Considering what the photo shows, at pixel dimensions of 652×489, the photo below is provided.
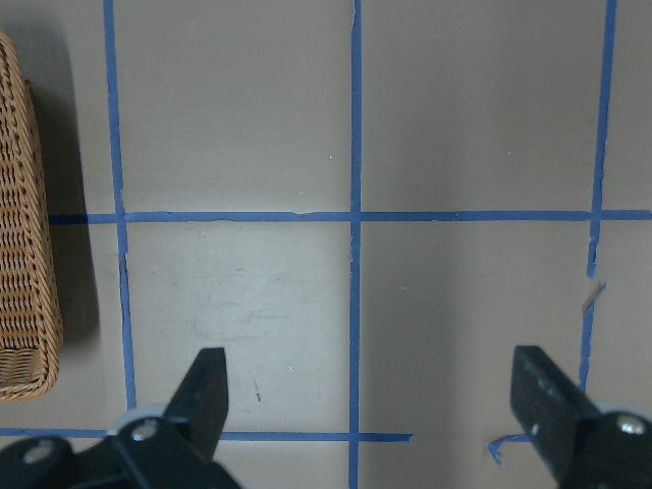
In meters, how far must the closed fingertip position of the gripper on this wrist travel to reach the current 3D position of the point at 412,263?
0.329

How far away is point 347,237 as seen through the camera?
478 mm

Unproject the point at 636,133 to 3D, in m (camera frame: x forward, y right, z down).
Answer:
(0.457, 0.291, -0.105)

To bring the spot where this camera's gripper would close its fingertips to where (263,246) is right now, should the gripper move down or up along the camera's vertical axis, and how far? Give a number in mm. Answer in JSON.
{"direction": "up", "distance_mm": 35}

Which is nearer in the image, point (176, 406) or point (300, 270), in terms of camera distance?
point (176, 406)

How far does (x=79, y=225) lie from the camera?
0.483m

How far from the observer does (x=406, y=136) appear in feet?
1.519

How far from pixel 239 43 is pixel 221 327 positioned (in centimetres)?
28.2

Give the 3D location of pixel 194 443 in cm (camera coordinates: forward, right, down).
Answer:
(11.0, -3.2, 4.6)

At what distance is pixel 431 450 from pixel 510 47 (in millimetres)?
416

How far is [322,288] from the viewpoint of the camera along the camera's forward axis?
486 mm

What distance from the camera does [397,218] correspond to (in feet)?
1.557

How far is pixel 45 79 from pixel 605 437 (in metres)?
0.536

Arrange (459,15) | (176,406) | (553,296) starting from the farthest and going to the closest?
(553,296) > (459,15) > (176,406)

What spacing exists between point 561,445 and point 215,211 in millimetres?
412

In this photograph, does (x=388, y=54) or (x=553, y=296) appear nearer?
(x=388, y=54)

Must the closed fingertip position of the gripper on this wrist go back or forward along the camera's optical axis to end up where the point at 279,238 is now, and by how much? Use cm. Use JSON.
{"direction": "forward", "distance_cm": 32.1}

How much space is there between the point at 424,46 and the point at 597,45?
163 millimetres

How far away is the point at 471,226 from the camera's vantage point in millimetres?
474

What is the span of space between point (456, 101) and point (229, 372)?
357mm

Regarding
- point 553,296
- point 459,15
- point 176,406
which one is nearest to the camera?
point 176,406

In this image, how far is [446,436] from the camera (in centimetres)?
50.6

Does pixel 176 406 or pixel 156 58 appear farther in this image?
pixel 156 58

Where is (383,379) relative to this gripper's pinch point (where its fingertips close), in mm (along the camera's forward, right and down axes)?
(339, 40, 104)

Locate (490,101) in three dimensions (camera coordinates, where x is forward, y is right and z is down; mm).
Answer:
(456, 150, -136)

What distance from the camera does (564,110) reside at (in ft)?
1.496

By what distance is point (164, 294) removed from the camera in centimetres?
49.1
